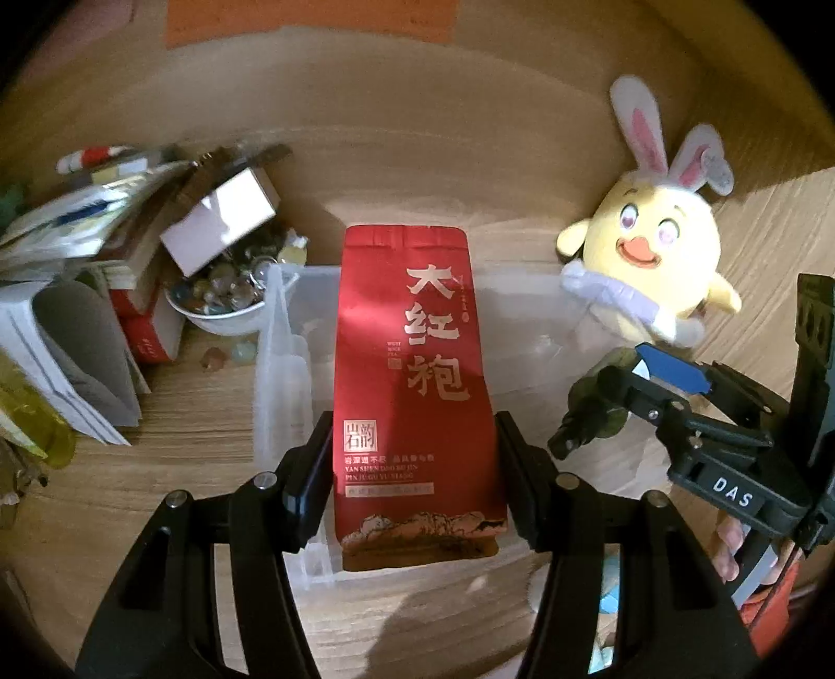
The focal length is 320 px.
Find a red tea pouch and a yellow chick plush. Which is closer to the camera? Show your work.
Red tea pouch: pixel (416, 460), depth ≈ 9.1 cm
Yellow chick plush: pixel (651, 236), depth ≈ 22.6 cm
Comparison: 9.1 < 22.6
Closer to the camera: red tea pouch
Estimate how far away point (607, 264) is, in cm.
26.9
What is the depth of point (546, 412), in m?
0.23
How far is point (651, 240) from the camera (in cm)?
22.6
